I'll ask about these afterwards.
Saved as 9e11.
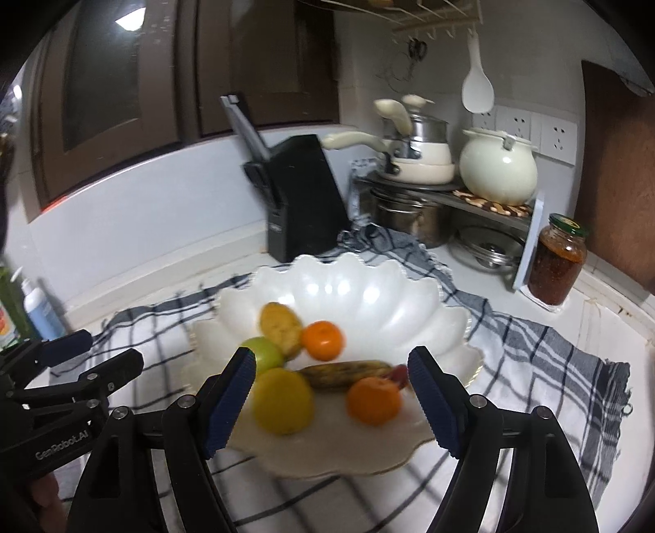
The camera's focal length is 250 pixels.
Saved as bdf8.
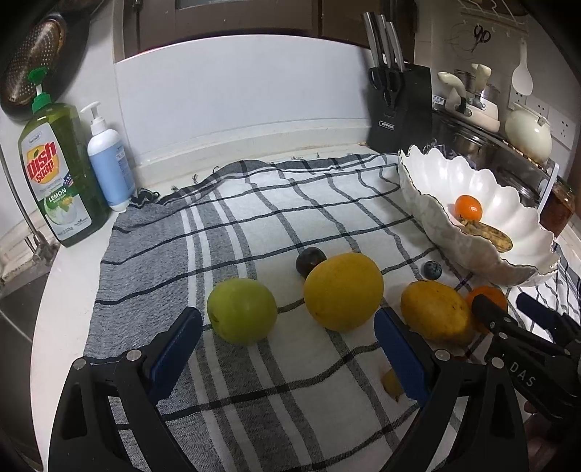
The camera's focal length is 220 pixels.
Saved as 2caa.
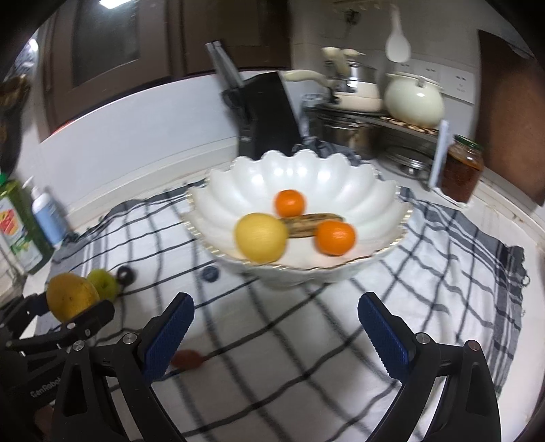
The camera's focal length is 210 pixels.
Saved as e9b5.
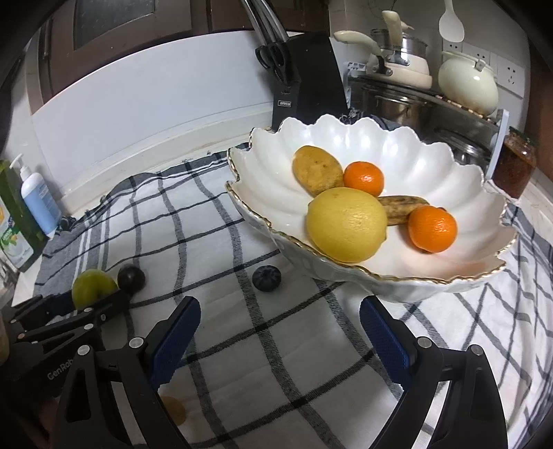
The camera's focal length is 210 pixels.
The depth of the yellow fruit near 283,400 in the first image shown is 7 inches.
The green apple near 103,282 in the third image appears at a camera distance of 7 inches.
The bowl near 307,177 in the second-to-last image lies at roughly 14 inches from the camera.
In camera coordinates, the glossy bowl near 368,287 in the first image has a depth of 13 inches.
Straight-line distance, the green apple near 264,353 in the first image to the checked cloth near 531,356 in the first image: 13 inches.
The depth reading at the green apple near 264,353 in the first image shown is 9 inches.
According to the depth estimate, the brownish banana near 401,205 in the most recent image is 7 inches from the camera.
